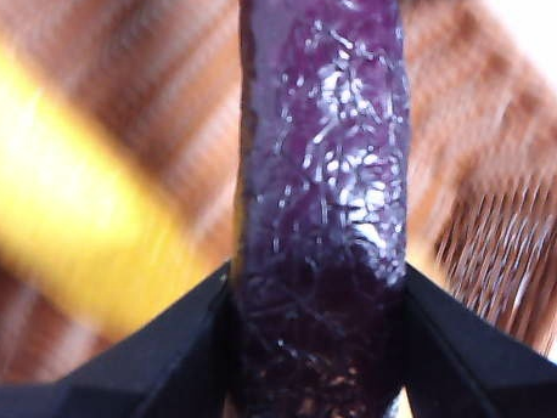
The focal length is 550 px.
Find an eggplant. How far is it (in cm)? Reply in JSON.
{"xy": [322, 153], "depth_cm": 9.4}
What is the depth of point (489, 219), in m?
0.276
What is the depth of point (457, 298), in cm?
26.3
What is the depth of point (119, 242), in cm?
17.9
